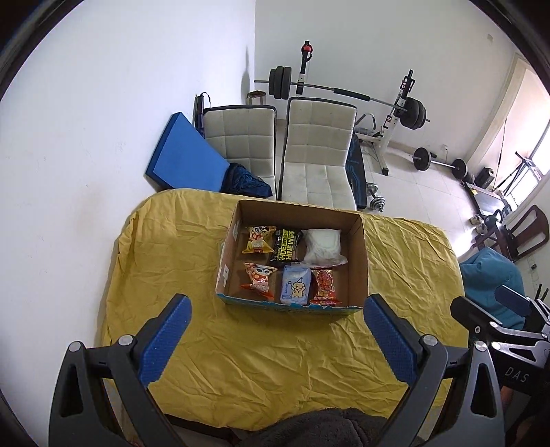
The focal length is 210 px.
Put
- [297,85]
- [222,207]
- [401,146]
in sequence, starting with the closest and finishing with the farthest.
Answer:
[222,207]
[297,85]
[401,146]

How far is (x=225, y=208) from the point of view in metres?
0.645

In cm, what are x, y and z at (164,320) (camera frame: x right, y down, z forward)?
(-5.3, 4.2, 8.2)

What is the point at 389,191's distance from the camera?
5.805ft

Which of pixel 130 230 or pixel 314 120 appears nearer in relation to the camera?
pixel 130 230

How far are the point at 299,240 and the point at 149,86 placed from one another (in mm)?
704

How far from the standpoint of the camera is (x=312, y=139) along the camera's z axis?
1.120 metres

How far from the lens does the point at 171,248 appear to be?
0.548 meters

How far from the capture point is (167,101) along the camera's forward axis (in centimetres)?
60.5

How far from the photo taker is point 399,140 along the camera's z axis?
6.873ft

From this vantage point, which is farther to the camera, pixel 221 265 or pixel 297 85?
pixel 297 85

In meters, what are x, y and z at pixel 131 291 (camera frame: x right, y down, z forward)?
(-0.404, 0.167, 0.468)

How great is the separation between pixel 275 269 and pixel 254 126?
2.424ft

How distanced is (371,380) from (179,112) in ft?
3.520

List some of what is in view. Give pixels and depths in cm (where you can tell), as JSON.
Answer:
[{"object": "white bag", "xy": [323, 247], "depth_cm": 52.0}, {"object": "pale blue tissue pack", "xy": [295, 284], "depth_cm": 49.2}, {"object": "orange snack bag", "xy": [258, 280], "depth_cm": 47.3}, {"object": "red packet", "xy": [325, 287], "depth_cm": 49.5}, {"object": "dark fuzzy garment", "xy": [320, 428]}, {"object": "yellow cloth", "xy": [275, 361], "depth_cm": 42.8}]

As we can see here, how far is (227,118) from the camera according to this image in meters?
0.892

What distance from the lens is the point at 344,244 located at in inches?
22.79

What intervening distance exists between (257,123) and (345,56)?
1406mm
